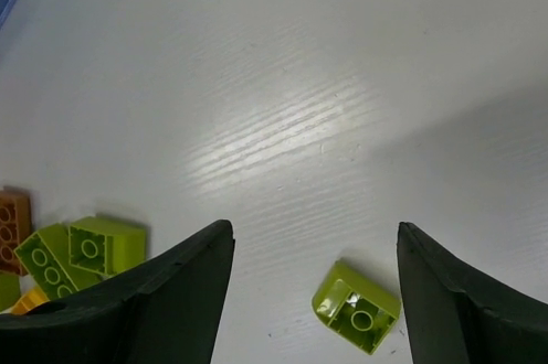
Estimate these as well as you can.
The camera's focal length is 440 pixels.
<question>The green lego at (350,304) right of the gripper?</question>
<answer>yes</answer>
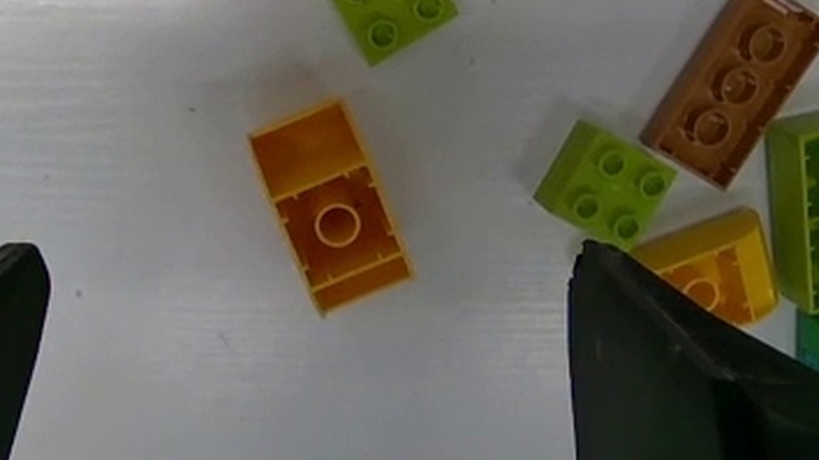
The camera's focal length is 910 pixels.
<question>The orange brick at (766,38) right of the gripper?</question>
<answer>yes</answer>
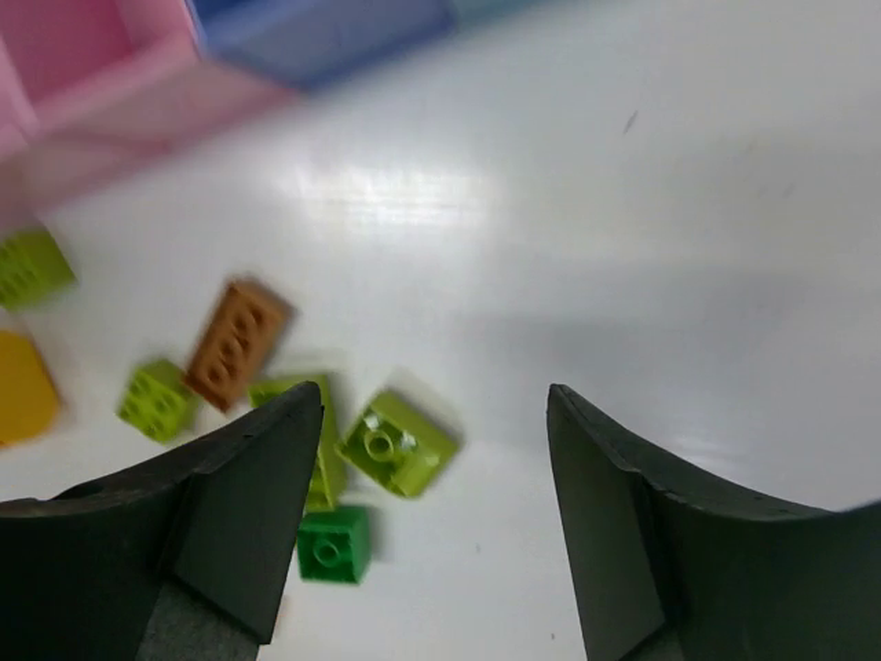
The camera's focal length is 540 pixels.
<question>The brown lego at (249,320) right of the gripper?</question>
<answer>no</answer>
